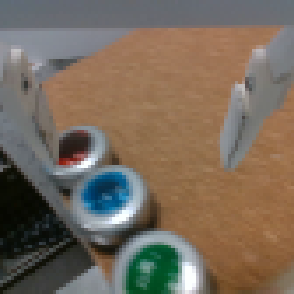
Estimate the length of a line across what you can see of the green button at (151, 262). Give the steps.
Real span ~ 5.9 cm
Endpoints: (117, 262), (201, 262)
Span in pixels = 201 - 117 = 84 px
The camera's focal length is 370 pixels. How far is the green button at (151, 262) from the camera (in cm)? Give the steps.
Distance from the camera = focal length * real span / span in pixels = 370 * 5.9 / 84 = 26.0 cm
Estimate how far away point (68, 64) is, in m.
1.068
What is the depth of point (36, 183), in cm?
131.7
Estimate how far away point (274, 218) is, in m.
0.288
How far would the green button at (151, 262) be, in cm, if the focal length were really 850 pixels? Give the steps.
Distance from the camera = focal length * real span / span in pixels = 850 * 5.9 / 84 = 59.7 cm
